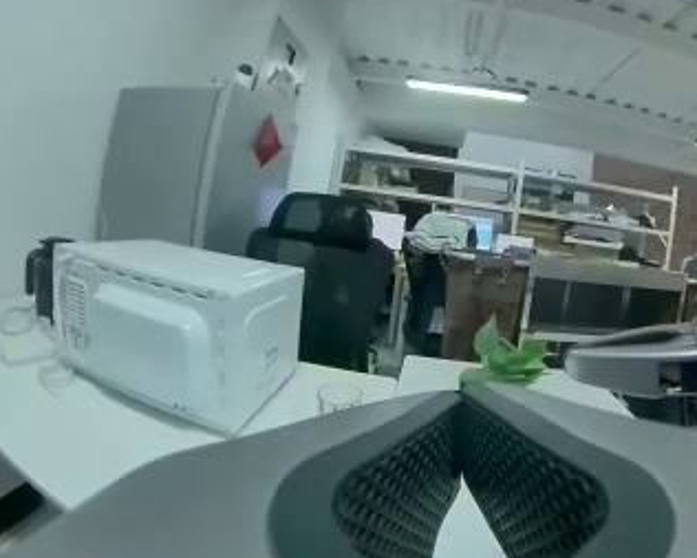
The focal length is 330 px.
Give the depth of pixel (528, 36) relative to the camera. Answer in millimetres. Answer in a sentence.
The distance between the lens and pixel (528, 36) is 2033 mm.
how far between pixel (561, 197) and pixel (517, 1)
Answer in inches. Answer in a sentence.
The straight-line distance between pixel (561, 197) and pixel (517, 1) is 95.9 in.
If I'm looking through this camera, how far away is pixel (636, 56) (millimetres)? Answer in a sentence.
The depth of pixel (636, 56) is 1681 mm.
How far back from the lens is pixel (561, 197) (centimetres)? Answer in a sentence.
The estimated depth of pixel (561, 197) from the camera is 325.3 cm.
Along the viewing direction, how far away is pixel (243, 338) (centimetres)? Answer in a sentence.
The depth of pixel (243, 338) is 56.7 cm.
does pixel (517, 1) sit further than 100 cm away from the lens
Yep.
